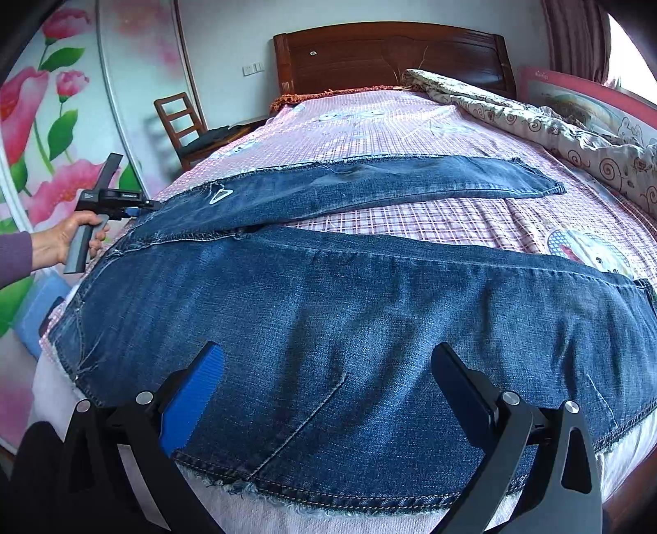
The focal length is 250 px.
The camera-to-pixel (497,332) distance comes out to 13.6 cm.
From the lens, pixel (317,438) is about 11.6 cm away.
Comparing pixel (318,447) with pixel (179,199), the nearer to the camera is pixel (318,447).
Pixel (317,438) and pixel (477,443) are 8.5 cm apart.
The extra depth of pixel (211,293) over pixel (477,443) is 14.0 cm.
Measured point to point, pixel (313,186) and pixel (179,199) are 27.2 cm apart.
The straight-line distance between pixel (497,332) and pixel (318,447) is 12.9 cm.
